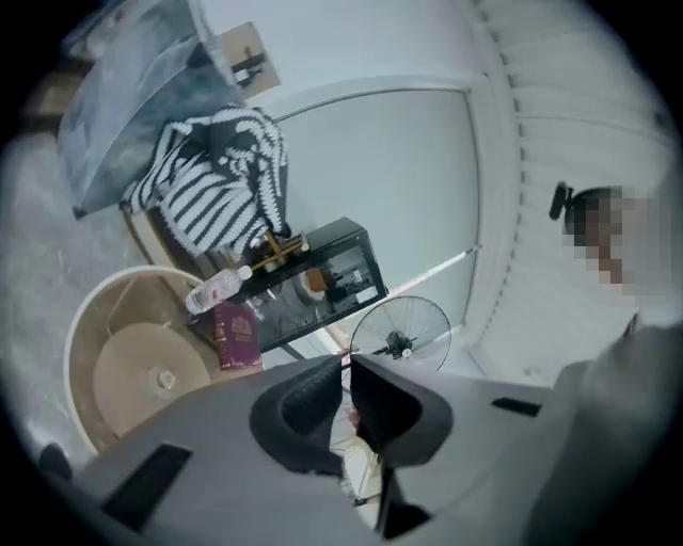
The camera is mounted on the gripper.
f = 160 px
### So is the spot at (247,139) further from the camera than 0.2 meters, would you say? True or false?
True

### the camera and the spot at (272,161) more than 0.91 meters apart? True or false?
False

### Measure the spot at (433,271) to the spot at (272,161), straight line. (Unit: metres) Round it.
About 1.8 meters

### Please determine whether the spot at (450,193) is closer to the camera than the spot at (314,272). True or false?
False

### Please estimate how far the spot at (247,139) lies from the spot at (324,336). (Unit: metres) Round it.
About 1.8 meters

### How much distance separates the camera from the spot at (324,336)? (Unit: metres) Round it.
About 1.7 meters

### the depth at the spot at (492,285)? (Unit: metres) Round it.
About 1.9 meters

